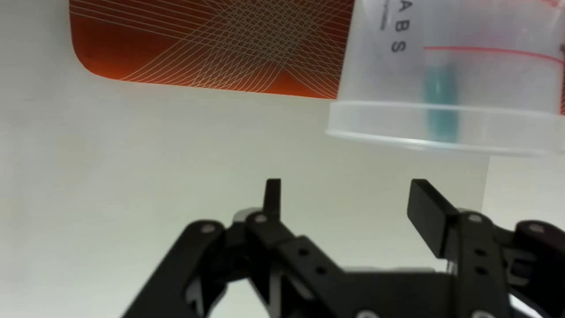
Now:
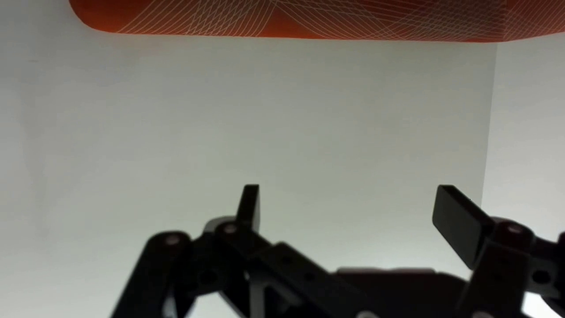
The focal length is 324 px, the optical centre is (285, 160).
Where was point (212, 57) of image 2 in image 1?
[214, 106]
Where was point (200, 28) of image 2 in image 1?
[204, 82]
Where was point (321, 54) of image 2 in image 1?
[323, 110]
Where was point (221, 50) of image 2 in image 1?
[224, 100]
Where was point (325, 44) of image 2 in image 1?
[329, 101]
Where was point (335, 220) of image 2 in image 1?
hidden
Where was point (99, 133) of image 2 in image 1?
[91, 175]
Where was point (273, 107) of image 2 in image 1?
[272, 158]
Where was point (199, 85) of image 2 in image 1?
[199, 134]
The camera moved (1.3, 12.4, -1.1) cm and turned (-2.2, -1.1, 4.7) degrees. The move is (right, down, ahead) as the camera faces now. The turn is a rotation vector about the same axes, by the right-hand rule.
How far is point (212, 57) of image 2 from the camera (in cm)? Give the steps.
Match in image 1: (214, 106)
Lens distortion: small
With the camera's turn undone = (214, 106) rotated by (2.2, 1.1, -4.7) degrees = (215, 99)
Parallax in y = 99 - 57 = 42 px
Pixels from centre = 99 - 160 = -61 px
Depth = (focal length * move down - pixels from centre * move ahead) / parallax = (324 * 12.4 - (-61) * (-1.1)) / 42 = (4017.6 - 67.1) / 42 = 3950.5 / 42 = 94.1 cm
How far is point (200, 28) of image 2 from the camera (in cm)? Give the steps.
Match in image 1: (204, 82)
Lens distortion: small
With the camera's turn undone = (204, 82) rotated by (2.2, 1.1, -4.7) degrees = (203, 76)
Parallax in y = 76 - 28 = 48 px
Pixels from centre = 76 - 160 = -84 px
Depth = (focal length * move down - pixels from centre * move ahead) / parallax = (324 * 12.4 - (-84) * (-1.1)) / 48 = (4017.6 - 92.4) / 48 = 3925.2 / 48 = 81.8 cm
